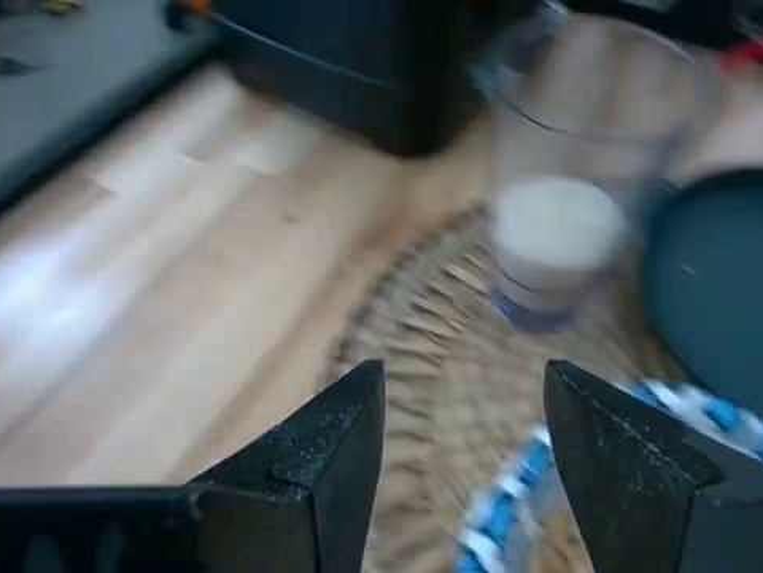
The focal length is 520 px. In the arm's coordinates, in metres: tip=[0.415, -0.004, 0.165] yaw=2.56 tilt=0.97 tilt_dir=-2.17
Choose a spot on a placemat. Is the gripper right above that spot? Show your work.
Placemat: at (466, 363)
Where the gripper would land: (433, 531)
Gap right in the image ≈ 0.019 m
Gap up in the image ≈ 0.087 m
Image right, in the arm's axes = (cos(yaw), sin(yaw)) = (cos(2.56), sin(2.56)) = (-0.836, 0.549)
Image up, in the arm's axes = (-sin(yaw), cos(yaw)) = (-0.549, -0.836)
Move = gap right · image right + gap up · image up = 0.019 · (-0.836, 0.549) + 0.087 · (-0.549, -0.836) = (-0.064, -0.062) m
Target = tip + move = (0.415, -0.004) + (-0.064, -0.062) = (0.351, -0.066) m
Distance to move = √((-0.064)² + (-0.062)²) = 0.089 m
Lined up (within 0.02 m)? 0.089 ≥ 0.02, so no
